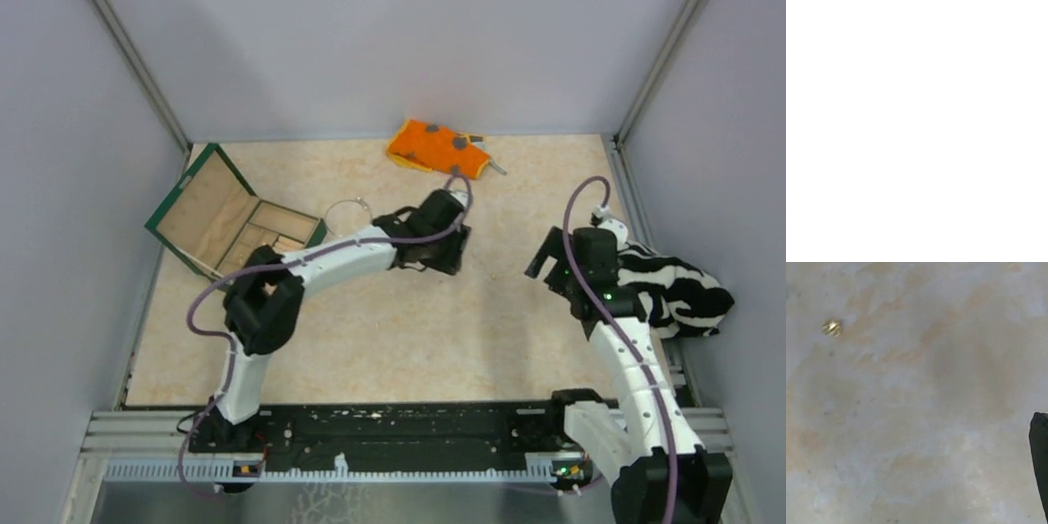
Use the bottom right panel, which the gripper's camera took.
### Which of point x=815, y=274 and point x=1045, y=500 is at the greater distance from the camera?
point x=815, y=274

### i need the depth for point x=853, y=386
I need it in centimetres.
around 29.2 cm

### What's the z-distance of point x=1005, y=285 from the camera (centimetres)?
around 25.9 cm

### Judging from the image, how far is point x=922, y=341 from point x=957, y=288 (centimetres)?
around 4.0 cm

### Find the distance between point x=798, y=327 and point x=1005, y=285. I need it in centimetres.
around 14.0 cm

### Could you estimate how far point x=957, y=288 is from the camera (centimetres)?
around 26.7 cm

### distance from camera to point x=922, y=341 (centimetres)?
around 27.7 cm

